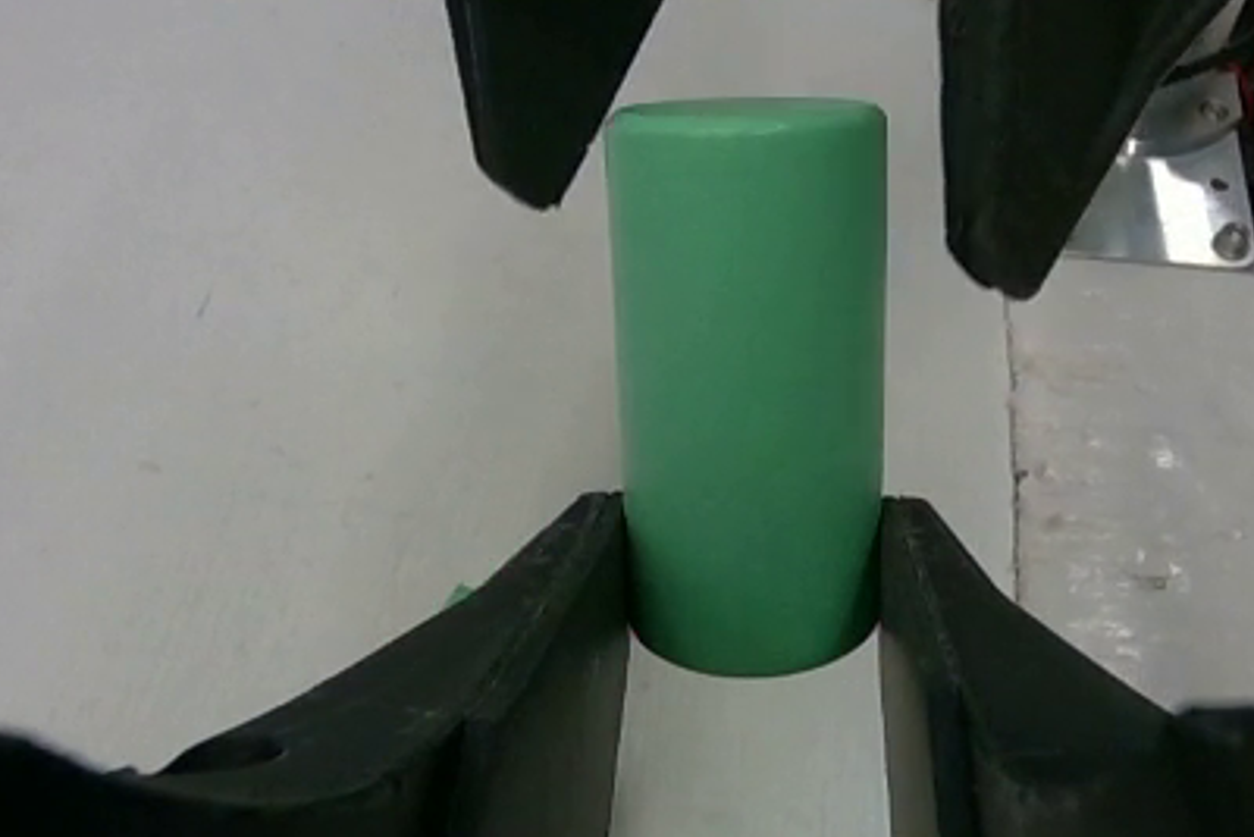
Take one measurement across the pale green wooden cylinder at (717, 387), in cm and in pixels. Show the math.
Actual size ≈ 2.7 cm
Opposite edges: (619, 387), (882, 387)
Size in pixels = 882 - 619 = 263 px
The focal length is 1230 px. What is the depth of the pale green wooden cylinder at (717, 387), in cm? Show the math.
Distance = focal length · actual size / size in pixels = 1230 · 2.7 / 263 = 12.6 cm
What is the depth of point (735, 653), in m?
0.130
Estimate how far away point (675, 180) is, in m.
0.115
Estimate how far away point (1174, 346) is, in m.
0.412
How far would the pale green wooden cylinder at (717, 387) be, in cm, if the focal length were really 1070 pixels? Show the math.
Distance = focal length · actual size / size in pixels = 1070 · 2.7 / 263 = 11.0 cm
